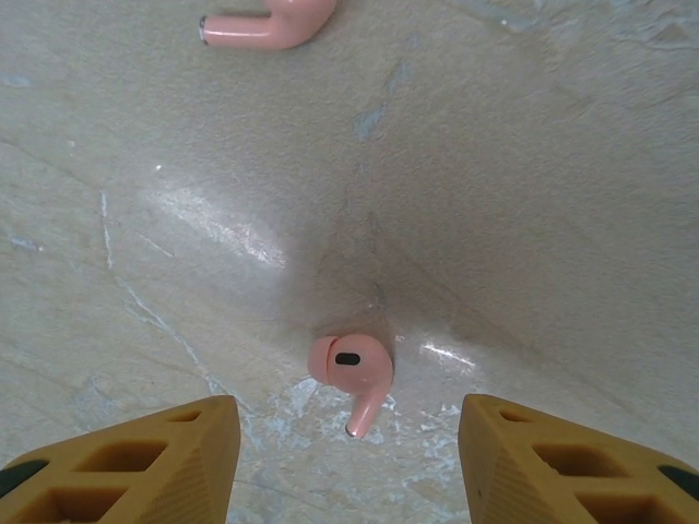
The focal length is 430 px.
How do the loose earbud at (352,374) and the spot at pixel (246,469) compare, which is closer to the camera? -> the loose earbud at (352,374)
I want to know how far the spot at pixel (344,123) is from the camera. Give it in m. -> 0.101 metres
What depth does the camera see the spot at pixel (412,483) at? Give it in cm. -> 12.9 centimetres
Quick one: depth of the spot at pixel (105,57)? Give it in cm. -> 10.7 centimetres
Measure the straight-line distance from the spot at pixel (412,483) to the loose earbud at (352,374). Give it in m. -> 0.046 metres
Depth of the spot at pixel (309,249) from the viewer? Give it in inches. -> 4.4 inches
